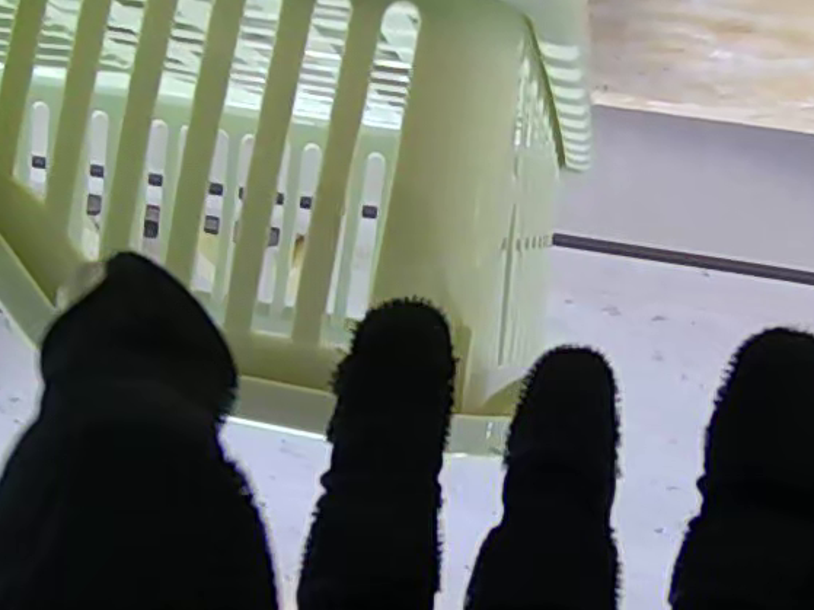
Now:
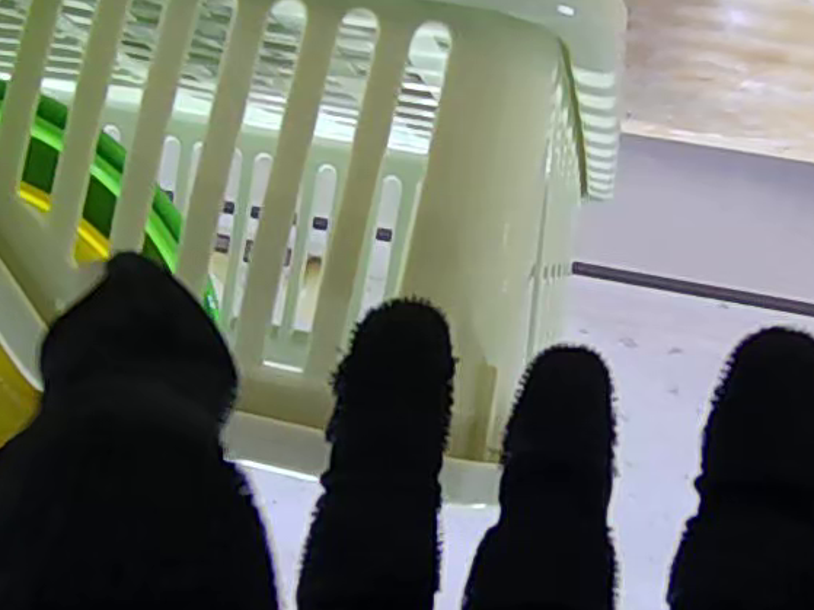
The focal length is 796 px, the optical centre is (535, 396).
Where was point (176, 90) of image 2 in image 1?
[162, 74]
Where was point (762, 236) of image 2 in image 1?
[741, 204]
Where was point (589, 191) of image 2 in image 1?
[567, 163]
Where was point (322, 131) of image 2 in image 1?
[301, 110]
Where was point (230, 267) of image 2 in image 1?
[221, 248]
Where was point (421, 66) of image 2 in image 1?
[395, 43]
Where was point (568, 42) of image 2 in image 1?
[533, 18]
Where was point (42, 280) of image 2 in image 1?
[43, 257]
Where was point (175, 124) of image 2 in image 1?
[161, 108]
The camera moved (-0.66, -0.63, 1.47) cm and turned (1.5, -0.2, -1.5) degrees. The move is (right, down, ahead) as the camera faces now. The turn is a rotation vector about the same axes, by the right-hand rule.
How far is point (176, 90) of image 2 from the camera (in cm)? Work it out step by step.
Same point in image 1: (162, 74)
Lens distortion: small
With the camera's turn undone = (162, 74) rotated by (-1.5, 0.2, 1.5) degrees = (177, 89)
Disparity in x = 177 - 176 = 1 px, too small to triangulate
Estimated depth ~ 21.9 cm
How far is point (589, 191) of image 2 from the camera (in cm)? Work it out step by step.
Same point in image 1: (567, 163)
Lens distortion: small
With the camera's turn undone = (567, 163) rotated by (-1.5, 0.2, 1.5) degrees = (575, 186)
Disparity in x = 575 - 589 = -14 px
Pixels from centre = 575 - 535 = 40 px
Depth = (focal length * move right - pixels from centre * move ahead) / disparity = (796 * (-0.66) - 40 * 1.47) / (-14) = (-525.36 - 58.8) / (-14) = -584.16 / (-14) = 41.7 cm
